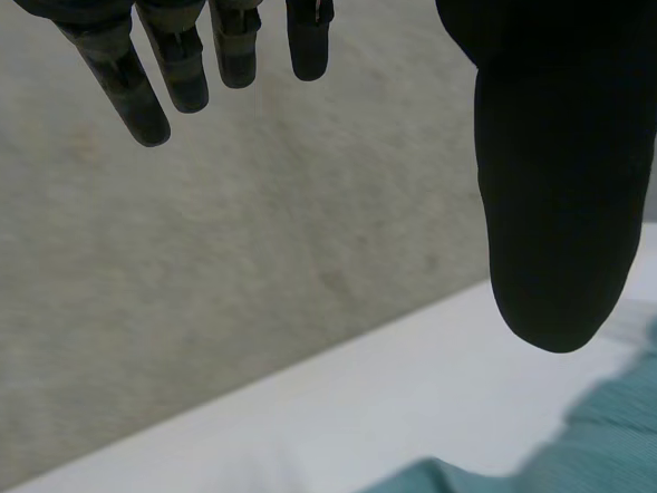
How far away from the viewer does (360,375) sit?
62.0cm

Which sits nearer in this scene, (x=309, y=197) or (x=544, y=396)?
(x=544, y=396)

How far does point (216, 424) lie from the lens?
0.60m

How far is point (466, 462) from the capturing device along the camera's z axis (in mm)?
438

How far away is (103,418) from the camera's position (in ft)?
2.02

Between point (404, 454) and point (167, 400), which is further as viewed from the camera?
point (167, 400)

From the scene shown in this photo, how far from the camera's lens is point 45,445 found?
23.43 inches

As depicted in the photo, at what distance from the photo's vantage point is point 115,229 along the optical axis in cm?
60.3

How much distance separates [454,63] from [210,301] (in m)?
0.57

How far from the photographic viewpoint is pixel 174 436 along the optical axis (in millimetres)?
594

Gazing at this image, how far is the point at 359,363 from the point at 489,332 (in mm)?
195

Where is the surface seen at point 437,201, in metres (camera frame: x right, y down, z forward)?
(0.190, -0.079, 0.764)

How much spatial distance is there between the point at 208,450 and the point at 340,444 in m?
0.18

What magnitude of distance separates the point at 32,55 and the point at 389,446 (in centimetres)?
64.9

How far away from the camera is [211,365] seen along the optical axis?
66.0cm

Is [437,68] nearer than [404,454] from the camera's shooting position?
No

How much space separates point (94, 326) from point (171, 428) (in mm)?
180

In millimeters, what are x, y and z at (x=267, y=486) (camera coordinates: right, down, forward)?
(-68, 268, 483)

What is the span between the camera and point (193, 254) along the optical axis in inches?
25.18

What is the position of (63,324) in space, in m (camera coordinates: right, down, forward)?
(-0.363, 0.106, 0.591)

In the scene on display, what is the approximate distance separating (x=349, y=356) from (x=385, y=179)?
294mm
